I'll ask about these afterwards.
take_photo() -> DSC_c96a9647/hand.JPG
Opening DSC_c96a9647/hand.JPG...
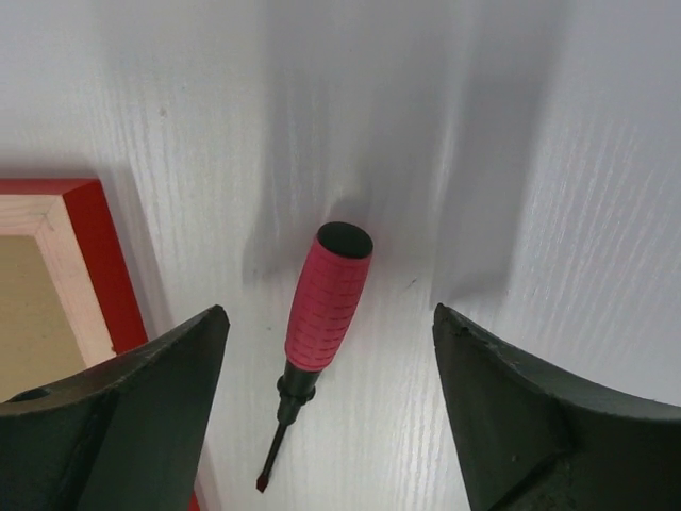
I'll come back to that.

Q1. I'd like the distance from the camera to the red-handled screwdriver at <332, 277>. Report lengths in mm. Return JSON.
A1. {"value_mm": 133}

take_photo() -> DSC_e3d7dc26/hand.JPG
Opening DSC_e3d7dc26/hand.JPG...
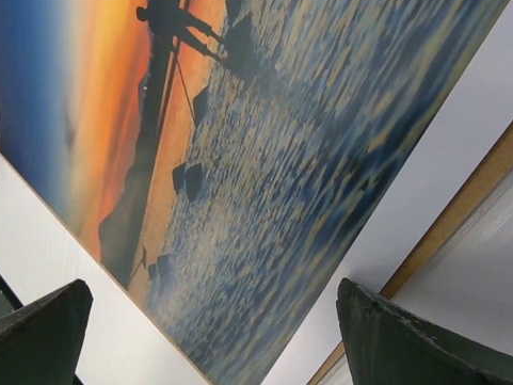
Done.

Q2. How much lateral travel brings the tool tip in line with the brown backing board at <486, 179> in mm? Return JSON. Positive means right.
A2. {"right_mm": 77}

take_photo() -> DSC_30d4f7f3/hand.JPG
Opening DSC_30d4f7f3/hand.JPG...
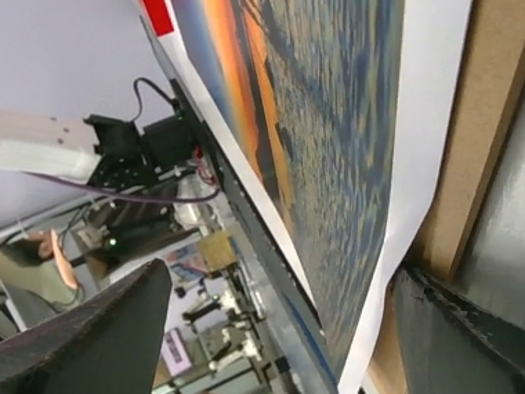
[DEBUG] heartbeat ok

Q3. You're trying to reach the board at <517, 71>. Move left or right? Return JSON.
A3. {"value": "right"}

